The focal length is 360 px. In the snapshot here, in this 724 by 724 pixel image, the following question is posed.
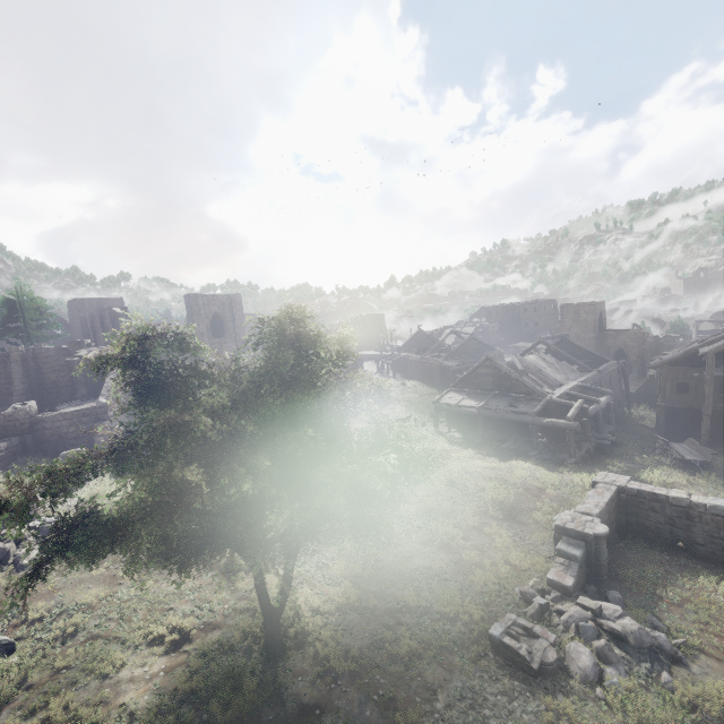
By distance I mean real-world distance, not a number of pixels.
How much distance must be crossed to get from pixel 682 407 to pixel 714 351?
5624mm

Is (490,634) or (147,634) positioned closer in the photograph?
(490,634)

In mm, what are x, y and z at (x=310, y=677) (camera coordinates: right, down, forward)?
(-1374, 8411, 9664)

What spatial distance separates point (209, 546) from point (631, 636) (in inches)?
478

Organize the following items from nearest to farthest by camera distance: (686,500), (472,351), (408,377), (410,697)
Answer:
(410,697)
(686,500)
(472,351)
(408,377)

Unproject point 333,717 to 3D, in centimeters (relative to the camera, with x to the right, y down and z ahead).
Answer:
(-68, 842, 856)

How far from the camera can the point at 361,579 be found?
1357cm

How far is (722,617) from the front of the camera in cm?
1171

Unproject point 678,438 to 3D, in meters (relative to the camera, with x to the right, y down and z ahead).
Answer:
(25.71, 6.21, 29.44)

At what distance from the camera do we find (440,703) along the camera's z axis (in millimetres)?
8922

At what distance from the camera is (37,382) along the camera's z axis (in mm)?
32594

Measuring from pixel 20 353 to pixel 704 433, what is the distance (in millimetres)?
54499

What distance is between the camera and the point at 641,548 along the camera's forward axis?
15391mm

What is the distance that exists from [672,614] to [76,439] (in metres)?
33.3

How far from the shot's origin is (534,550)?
15.3 meters

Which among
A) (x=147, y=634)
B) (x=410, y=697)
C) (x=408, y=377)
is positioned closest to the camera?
(x=410, y=697)

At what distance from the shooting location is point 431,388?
4416cm

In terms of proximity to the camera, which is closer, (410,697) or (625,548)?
(410,697)

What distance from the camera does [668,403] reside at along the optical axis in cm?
2888

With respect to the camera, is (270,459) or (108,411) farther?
(108,411)

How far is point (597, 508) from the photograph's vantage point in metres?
14.8

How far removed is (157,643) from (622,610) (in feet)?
47.9

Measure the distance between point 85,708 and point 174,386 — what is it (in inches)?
323
